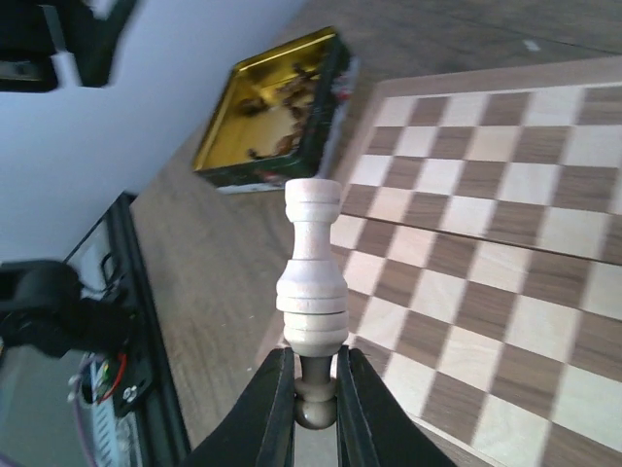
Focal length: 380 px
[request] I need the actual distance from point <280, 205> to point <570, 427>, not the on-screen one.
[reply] 309 mm
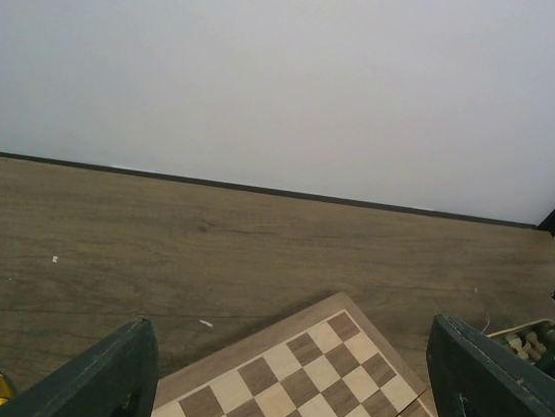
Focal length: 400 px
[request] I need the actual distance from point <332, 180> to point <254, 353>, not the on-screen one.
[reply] 367 mm
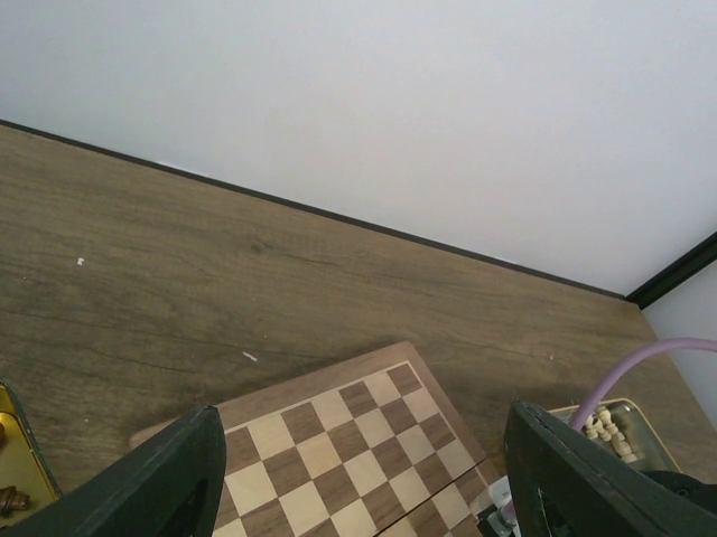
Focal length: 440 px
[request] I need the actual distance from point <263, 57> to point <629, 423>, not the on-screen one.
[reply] 616 mm
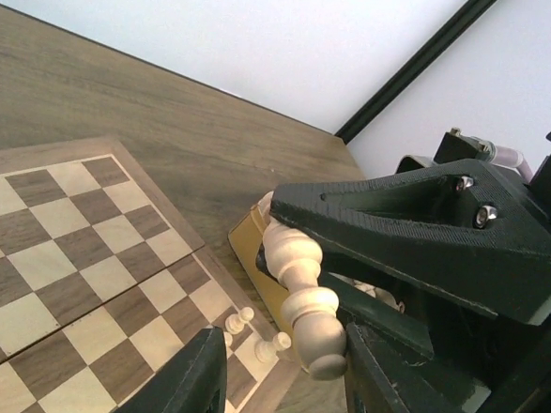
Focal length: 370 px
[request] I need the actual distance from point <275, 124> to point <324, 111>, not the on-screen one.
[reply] 194 mm
